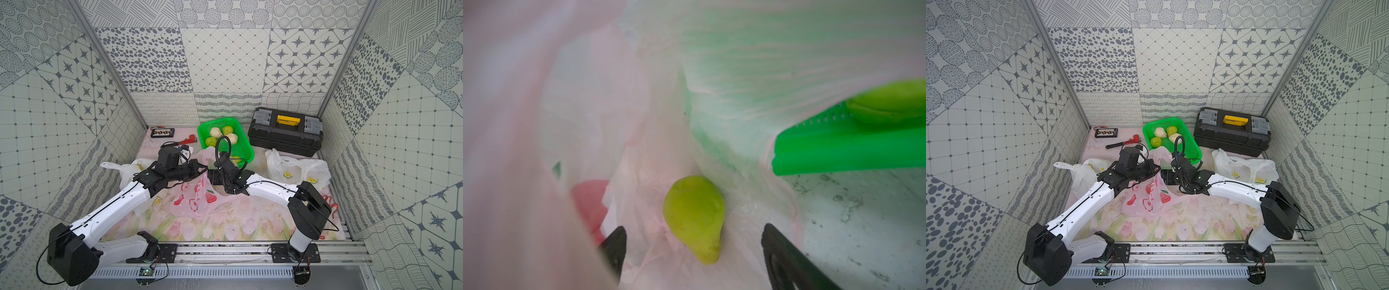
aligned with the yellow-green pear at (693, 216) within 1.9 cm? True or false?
false
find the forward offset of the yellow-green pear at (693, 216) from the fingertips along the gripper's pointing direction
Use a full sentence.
To be level with the yellow-green pear at (693, 216), the gripper must still advance 5 cm.
